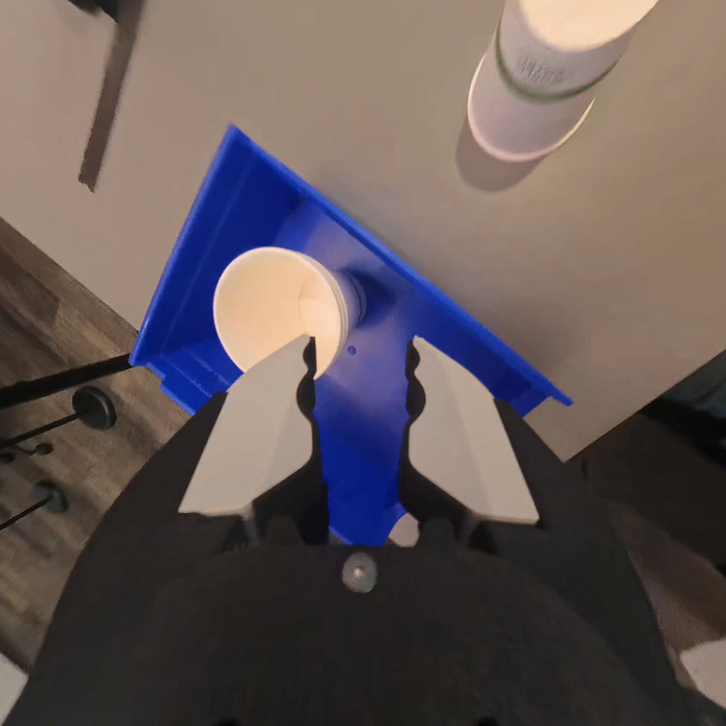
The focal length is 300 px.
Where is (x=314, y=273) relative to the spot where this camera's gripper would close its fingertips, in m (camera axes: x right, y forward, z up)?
(-0.028, 0.042, 0.044)

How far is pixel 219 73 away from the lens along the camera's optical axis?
279 mm

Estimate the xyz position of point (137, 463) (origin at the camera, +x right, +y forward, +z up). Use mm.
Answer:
(-1192, 1613, -534)

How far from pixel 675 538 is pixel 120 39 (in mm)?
784

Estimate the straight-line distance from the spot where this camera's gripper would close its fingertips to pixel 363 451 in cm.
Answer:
24.1

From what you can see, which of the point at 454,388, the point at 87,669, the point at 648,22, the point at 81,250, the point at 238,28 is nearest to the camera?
the point at 87,669

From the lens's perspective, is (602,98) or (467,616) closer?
(467,616)

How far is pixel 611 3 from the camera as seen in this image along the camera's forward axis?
0.435ft

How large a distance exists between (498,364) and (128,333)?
5.204 ft

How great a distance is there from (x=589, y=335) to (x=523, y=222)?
11.4cm

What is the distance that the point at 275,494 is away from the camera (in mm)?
65

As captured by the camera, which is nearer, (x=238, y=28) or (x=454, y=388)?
(x=454, y=388)

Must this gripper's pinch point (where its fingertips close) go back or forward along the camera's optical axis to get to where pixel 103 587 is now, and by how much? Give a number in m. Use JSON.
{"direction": "back", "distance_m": 0.093}

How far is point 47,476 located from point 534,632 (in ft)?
8.969

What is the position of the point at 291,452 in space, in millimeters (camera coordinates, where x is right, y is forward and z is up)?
(-17, 74, -22)

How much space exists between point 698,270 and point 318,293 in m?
0.294

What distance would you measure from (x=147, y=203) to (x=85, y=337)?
1.522 metres

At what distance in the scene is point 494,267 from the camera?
271mm

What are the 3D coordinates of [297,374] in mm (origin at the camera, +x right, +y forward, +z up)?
(-21, 100, -4)

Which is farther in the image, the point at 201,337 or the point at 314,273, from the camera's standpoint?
the point at 201,337

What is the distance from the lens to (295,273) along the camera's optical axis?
0.625 ft

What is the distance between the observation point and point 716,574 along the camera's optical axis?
105.9cm

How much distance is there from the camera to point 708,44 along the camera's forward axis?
203 mm

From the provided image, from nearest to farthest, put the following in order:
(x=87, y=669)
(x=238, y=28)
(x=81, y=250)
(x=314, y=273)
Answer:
1. (x=87, y=669)
2. (x=314, y=273)
3. (x=238, y=28)
4. (x=81, y=250)

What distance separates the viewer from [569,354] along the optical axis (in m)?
0.276

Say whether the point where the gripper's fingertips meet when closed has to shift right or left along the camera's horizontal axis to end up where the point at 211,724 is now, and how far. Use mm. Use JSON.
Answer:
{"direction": "left", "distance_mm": 17}

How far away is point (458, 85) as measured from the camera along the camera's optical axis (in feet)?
0.789
